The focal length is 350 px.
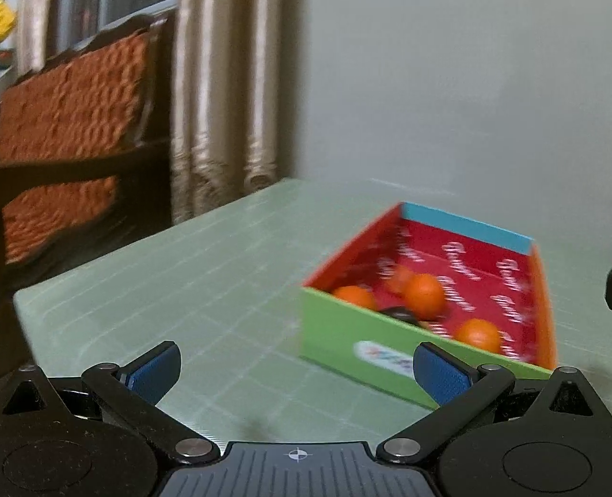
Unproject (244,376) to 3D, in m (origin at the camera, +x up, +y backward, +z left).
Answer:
(-0.083, -0.218, 0.040)

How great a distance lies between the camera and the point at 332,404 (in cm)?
20.1

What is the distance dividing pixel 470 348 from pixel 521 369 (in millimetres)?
32

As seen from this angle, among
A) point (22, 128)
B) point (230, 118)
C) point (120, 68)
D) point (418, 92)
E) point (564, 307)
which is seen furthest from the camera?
point (22, 128)

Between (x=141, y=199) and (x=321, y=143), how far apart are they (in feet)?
1.321

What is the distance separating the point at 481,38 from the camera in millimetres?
467

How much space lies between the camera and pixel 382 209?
55.0cm

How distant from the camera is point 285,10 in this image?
0.619 m

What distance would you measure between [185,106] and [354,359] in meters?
0.582

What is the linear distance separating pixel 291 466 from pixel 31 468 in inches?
1.94

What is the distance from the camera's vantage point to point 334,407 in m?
0.199

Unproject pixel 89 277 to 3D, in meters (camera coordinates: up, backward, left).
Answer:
(-0.027, -0.307, 0.215)

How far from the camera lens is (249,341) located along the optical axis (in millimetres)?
251

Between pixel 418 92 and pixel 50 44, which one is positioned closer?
pixel 418 92

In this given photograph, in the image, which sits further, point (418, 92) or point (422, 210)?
point (418, 92)

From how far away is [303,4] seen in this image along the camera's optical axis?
0.597 metres

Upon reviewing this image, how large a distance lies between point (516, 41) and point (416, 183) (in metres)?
0.326

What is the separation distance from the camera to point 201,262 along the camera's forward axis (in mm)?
353

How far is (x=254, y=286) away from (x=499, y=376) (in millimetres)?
256

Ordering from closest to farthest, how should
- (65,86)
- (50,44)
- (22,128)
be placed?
(65,86) < (22,128) < (50,44)

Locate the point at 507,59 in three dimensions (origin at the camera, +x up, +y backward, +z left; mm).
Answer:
(314, -458, -334)

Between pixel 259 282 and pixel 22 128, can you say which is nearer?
pixel 259 282

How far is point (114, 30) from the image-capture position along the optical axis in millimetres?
768
